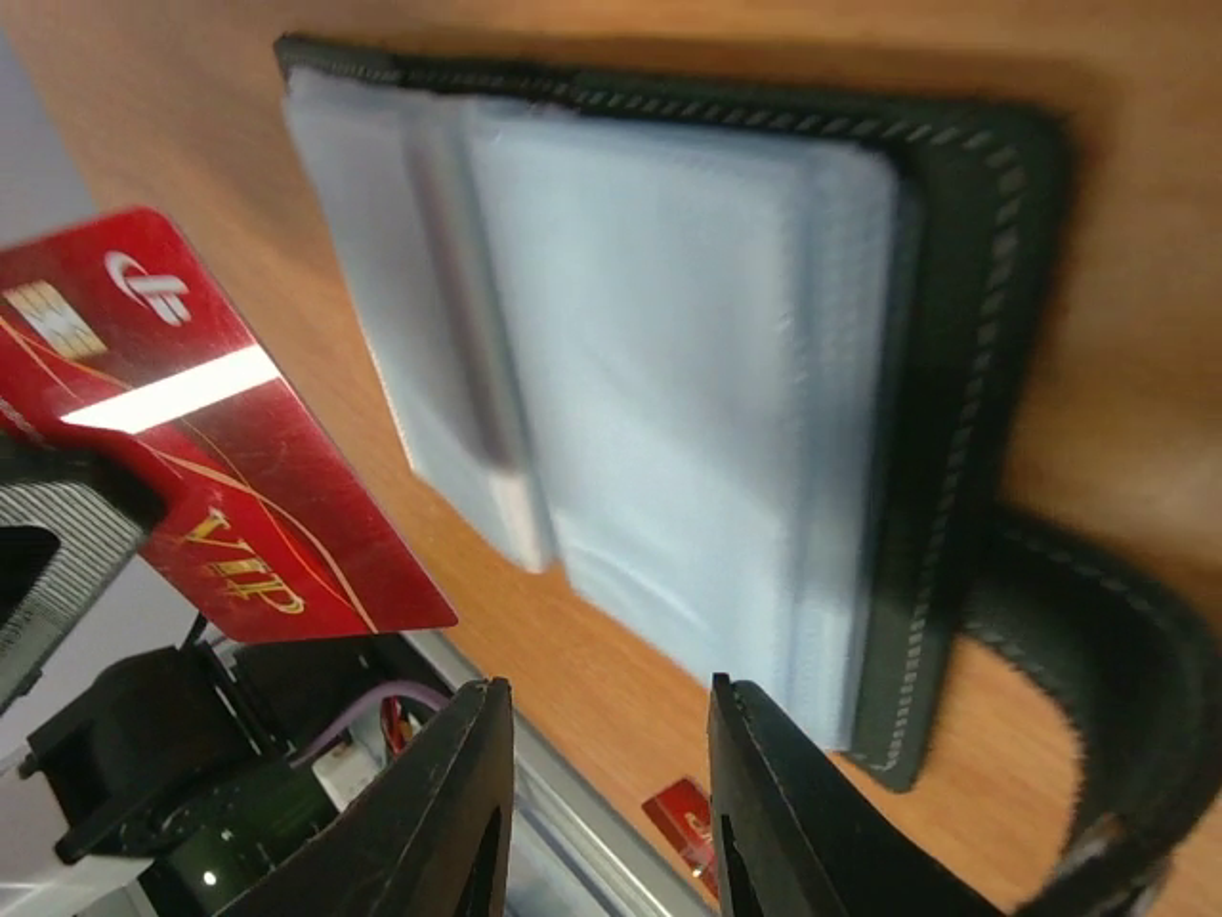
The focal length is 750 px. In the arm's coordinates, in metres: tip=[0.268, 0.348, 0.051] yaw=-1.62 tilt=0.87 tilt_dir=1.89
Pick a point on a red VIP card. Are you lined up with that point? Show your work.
Red VIP card: at (128, 358)
Spot straight below the gripper: (754, 599)
Error right in the image ≈ -0.073 m
Error up in the image ≈ 0.029 m
Image right, in the arm's axes = (cos(yaw), sin(yaw)) = (cos(-1.62), sin(-1.62)) = (-0.049, -0.999)
Image up, in the arm's axes = (-sin(yaw), cos(yaw)) = (0.999, -0.049)
Move = error right · image right + error up · image up = -0.073 · (-0.049, -0.999) + 0.029 · (0.999, -0.049) = (0.033, 0.072) m
New position = tip + move = (0.268, 0.348) + (0.033, 0.072) = (0.301, 0.420) m
Length of the move = √(0.033² + 0.072²) = 0.079 m
Lined up (within 0.02 m)? 0.079 ≥ 0.02, so no
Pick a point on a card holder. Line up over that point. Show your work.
Card holder: at (881, 554)
Spot straight below the gripper: (754, 599)
Error right in the image ≈ 0.014 m
Error up in the image ≈ 0.018 m
Image right, in the arm's axes = (cos(yaw), sin(yaw)) = (cos(-1.62), sin(-1.62)) = (-0.049, -0.999)
Image up, in the arm's axes = (-sin(yaw), cos(yaw)) = (0.999, -0.049)
Move = error right · image right + error up · image up = 0.014 · (-0.049, -0.999) + 0.018 · (0.999, -0.049) = (0.017, -0.015) m
New position = tip + move = (0.268, 0.348) + (0.017, -0.015) = (0.285, 0.333) m
Length of the move = √(0.017² + (-0.015)²) = 0.023 m
Lined up before the move (within 0.02 m)? 0.023 ≥ 0.02, so no
